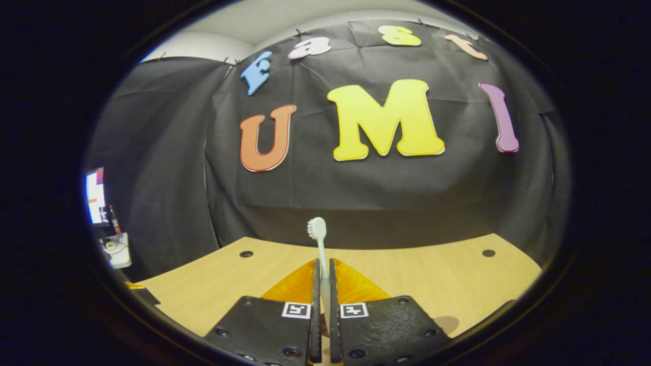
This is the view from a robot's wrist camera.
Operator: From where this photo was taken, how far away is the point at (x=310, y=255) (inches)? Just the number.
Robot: 21.6
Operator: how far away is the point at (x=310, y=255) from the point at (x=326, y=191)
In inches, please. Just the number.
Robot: 10.8
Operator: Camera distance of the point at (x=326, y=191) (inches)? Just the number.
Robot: 21.9
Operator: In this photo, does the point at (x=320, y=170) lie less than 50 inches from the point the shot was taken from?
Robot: Yes.
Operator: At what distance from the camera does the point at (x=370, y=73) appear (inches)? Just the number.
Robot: 18.0
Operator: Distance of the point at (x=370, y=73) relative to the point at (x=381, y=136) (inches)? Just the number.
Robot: 12.0
